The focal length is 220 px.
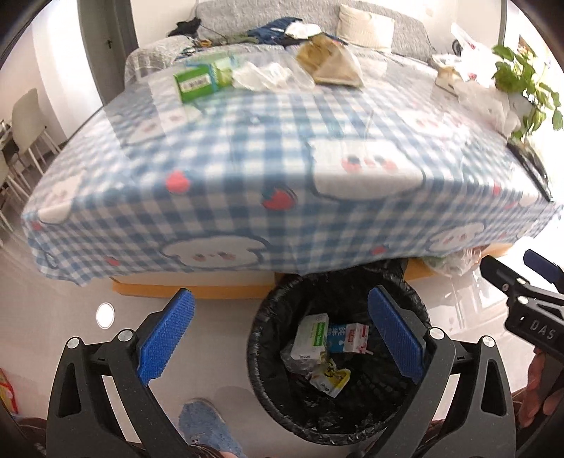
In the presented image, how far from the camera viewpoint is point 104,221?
0.544 ft

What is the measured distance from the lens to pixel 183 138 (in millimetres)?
186

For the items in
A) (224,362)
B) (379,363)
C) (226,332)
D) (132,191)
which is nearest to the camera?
(132,191)

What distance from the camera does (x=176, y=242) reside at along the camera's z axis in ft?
0.67

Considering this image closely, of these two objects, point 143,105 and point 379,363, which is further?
point 379,363

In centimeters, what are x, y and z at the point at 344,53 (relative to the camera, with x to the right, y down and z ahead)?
(9.2, -25.4, 22.1)

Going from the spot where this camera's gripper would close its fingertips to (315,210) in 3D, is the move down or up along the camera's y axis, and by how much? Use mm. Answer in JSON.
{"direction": "up", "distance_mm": 52}

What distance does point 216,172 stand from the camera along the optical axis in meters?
0.15

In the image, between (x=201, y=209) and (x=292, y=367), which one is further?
(x=292, y=367)

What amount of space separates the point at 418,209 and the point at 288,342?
0.36 meters

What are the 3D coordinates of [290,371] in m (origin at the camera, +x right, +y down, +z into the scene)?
(0.024, 0.305, 0.402)

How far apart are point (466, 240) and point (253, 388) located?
390 millimetres

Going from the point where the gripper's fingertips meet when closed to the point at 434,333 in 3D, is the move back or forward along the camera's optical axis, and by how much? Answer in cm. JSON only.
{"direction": "back", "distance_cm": 7.0}

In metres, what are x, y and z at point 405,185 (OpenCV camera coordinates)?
(0.106, -0.039, 0.158)

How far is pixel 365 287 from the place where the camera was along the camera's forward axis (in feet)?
1.12

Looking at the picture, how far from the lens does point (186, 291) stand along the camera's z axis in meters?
0.10

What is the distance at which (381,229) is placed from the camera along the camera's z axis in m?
0.21

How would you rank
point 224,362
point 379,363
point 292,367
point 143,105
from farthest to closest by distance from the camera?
point 224,362
point 292,367
point 379,363
point 143,105

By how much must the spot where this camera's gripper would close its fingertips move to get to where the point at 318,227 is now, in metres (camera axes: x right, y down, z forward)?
(0.036, -0.039, 0.069)

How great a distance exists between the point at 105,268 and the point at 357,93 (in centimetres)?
46.5

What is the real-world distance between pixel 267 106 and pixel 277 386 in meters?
0.38

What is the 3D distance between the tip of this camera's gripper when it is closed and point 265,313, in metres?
0.18

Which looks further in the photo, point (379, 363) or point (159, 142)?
point (379, 363)

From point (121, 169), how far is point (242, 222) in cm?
13.6

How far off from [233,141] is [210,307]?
0.50 metres

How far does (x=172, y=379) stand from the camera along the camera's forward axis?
0.43m

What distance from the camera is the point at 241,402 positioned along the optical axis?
0.41 m
